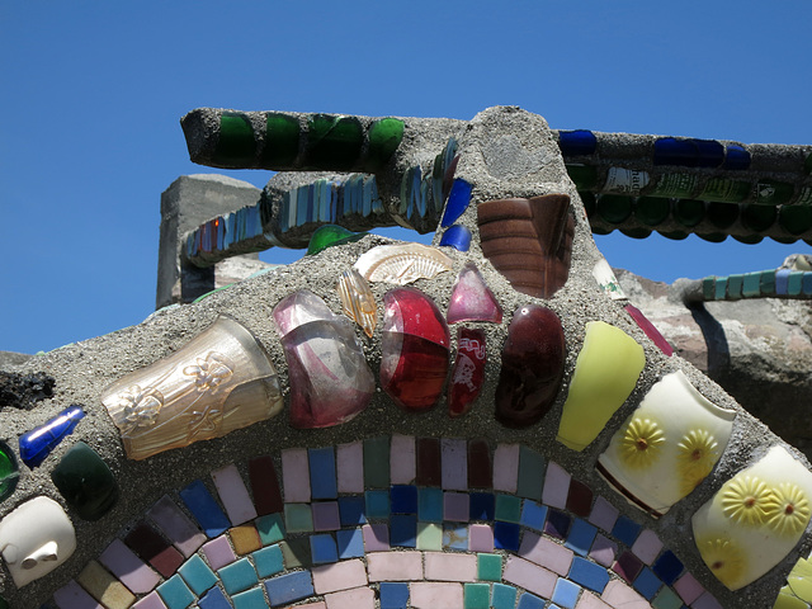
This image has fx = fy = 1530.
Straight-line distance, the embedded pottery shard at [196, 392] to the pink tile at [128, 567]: 0.15 meters.
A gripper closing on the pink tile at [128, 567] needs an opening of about 0.02 meters.
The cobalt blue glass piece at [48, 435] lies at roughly 1.15 meters from the camera.
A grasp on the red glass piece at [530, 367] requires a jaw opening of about 0.05 meters.
